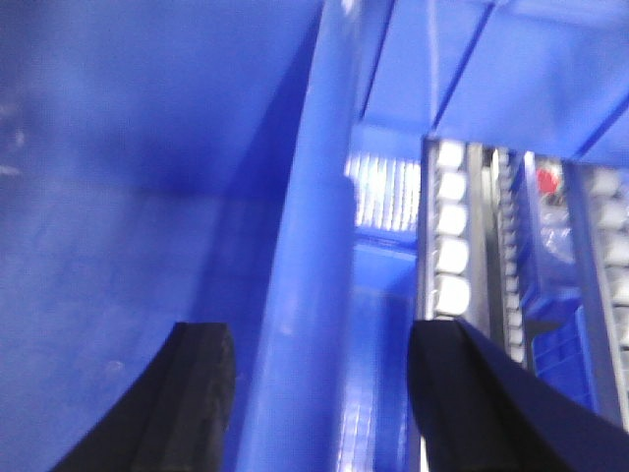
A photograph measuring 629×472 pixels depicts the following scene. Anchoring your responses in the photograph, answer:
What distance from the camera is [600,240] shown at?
1.430 ft

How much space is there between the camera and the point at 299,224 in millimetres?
145

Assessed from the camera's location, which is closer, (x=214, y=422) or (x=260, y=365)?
(x=214, y=422)

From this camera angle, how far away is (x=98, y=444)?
0.075m

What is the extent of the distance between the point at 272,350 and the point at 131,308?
18.6cm

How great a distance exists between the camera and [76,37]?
286 mm

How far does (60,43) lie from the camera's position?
0.292m

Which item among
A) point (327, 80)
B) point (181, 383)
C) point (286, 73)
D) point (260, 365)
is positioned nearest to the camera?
point (181, 383)

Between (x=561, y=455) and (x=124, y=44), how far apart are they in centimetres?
28.0

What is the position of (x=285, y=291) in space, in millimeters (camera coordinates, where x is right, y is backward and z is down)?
(-9, -150, 21)

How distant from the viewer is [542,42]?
0.349m

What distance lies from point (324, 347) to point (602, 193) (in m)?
0.405

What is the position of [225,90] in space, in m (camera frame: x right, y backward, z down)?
(-0.053, -0.287, -0.077)

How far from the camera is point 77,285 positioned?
30.4cm

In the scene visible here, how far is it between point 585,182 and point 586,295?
11.0cm

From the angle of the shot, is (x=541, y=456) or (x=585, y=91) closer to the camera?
(x=541, y=456)

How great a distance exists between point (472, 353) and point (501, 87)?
341 millimetres

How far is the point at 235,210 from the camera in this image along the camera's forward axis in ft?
1.104

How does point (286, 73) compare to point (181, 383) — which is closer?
point (181, 383)

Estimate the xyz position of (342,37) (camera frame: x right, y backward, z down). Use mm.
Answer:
(12, -218, -82)

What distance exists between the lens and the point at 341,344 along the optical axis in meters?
0.174

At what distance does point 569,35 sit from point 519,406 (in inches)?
13.46

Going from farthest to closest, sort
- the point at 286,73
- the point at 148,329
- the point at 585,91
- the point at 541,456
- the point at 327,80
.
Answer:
the point at 585,91 → the point at 148,329 → the point at 286,73 → the point at 327,80 → the point at 541,456
